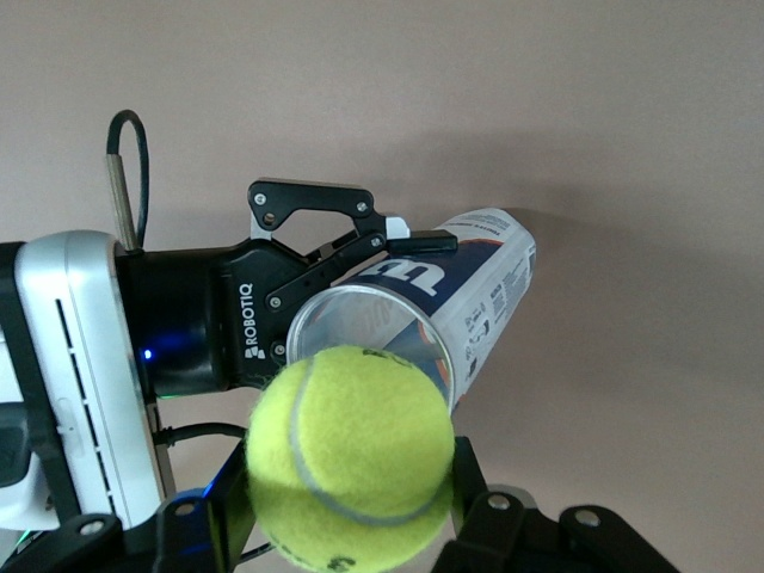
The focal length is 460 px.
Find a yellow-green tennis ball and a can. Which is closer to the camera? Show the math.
Yellow-green tennis ball: pixel (351, 435), depth ≈ 12.1 cm
Can: pixel (436, 309), depth ≈ 16.9 cm
Comparison: 12.1 < 16.9
Closer to the camera: yellow-green tennis ball
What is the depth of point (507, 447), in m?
0.389
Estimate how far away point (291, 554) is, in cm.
11.8
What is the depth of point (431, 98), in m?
0.337
